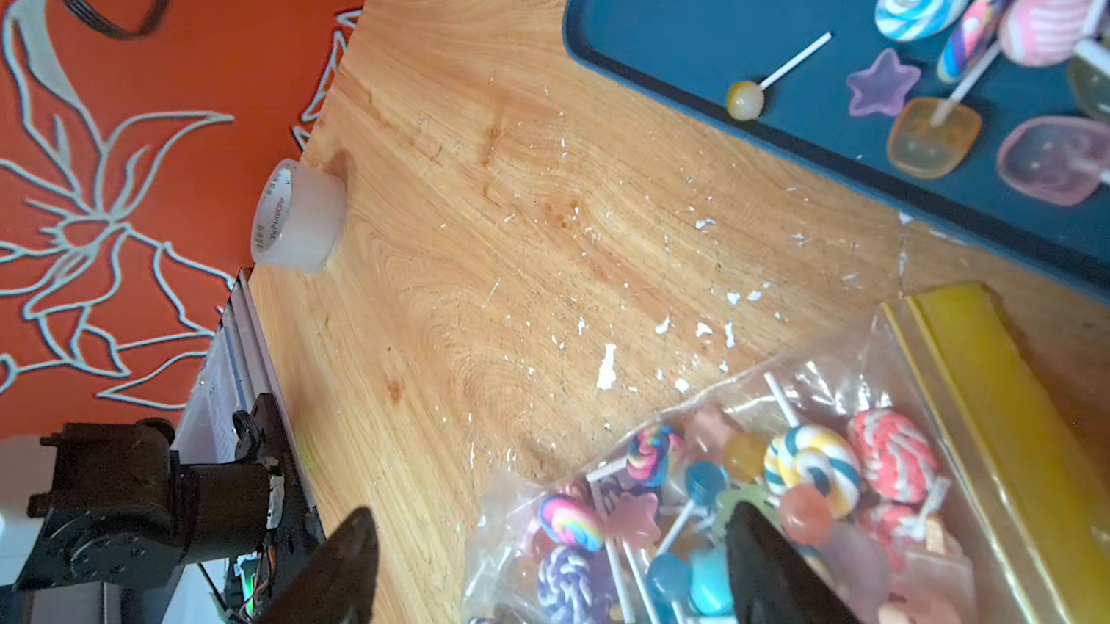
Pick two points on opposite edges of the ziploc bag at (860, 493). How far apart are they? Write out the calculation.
True size ≈ 22.1 cm
Edge pixels: (487, 493), (1105, 493)
Size in the image = 1105 - 487 = 618 px
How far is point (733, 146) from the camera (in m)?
0.209
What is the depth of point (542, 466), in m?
0.239
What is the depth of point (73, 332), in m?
0.561
